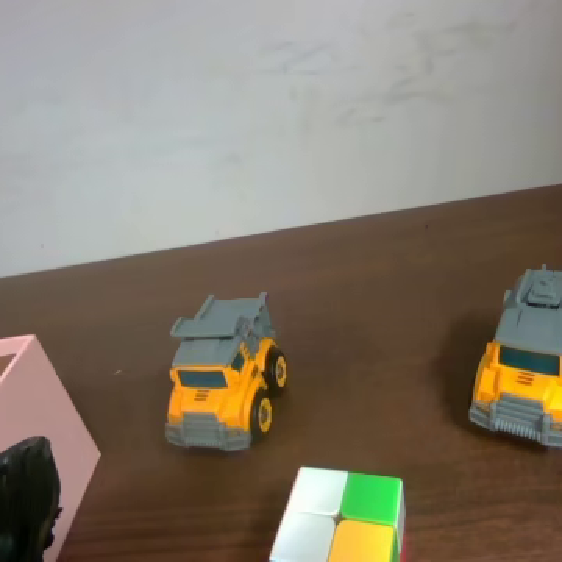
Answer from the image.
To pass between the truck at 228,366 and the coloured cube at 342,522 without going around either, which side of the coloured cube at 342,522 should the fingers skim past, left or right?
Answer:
left
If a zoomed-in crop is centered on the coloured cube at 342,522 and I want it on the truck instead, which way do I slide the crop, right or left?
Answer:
left
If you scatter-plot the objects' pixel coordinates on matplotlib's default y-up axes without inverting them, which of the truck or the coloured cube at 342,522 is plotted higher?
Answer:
the coloured cube
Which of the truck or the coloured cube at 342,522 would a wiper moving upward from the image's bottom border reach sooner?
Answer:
the coloured cube
